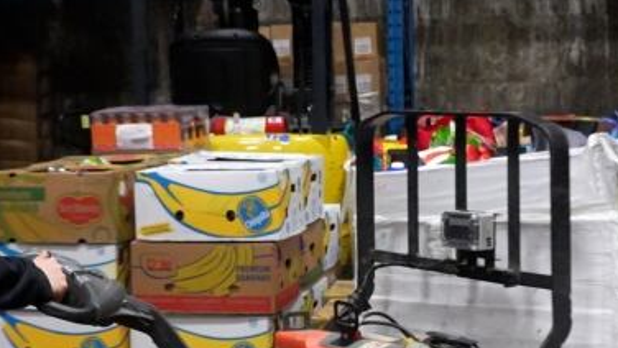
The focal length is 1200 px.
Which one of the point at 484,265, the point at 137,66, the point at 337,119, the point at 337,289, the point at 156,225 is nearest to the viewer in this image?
the point at 484,265

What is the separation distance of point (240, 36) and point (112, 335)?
2.71m

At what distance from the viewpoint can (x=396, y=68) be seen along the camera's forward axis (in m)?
9.00

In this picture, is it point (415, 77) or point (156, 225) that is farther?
point (415, 77)

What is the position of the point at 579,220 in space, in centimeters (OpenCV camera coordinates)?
(73, 13, 321)

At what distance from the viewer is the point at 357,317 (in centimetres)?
316

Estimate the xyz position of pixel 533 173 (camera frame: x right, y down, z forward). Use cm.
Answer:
(65, 0, 342)

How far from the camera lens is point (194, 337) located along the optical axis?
17.0 feet

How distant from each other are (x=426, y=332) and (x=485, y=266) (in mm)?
481

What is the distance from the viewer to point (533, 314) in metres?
3.26

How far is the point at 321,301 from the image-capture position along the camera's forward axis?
19.7ft

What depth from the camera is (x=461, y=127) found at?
3.22 m

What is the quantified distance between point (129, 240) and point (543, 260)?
252cm

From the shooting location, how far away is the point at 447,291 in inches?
138

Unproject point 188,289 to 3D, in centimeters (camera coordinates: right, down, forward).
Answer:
(-52, 50, 515)

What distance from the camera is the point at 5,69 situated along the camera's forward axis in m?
10.3

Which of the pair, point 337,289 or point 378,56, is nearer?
point 337,289

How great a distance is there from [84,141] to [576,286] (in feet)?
23.3

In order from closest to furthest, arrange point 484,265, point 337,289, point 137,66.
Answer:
1. point 484,265
2. point 337,289
3. point 137,66

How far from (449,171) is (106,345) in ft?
7.32

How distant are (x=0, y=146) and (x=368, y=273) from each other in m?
7.29

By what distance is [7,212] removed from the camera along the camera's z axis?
5285 mm

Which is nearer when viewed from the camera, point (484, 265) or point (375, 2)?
point (484, 265)
